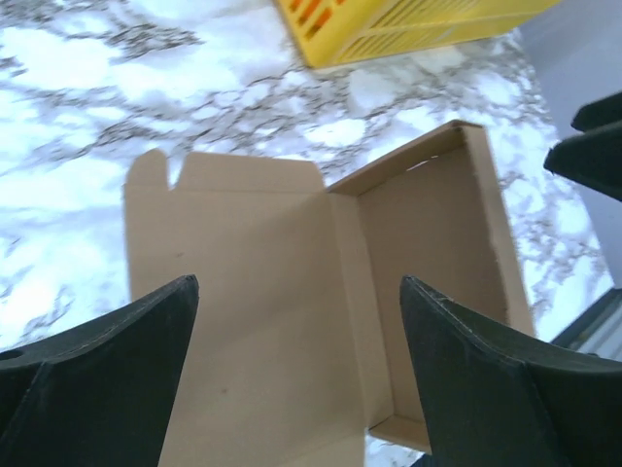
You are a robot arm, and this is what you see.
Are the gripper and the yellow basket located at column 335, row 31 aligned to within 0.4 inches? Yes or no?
no
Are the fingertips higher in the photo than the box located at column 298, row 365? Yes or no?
Yes.
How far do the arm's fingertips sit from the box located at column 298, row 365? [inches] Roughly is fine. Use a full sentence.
The distance separating the box located at column 298, row 365 from the fingertips is 6 inches.
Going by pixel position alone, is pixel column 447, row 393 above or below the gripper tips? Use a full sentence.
Pixel column 447, row 393 appears below the gripper tips in the 2D image.
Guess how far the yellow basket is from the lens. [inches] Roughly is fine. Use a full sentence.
From the lens, the yellow basket is about 12 inches away.
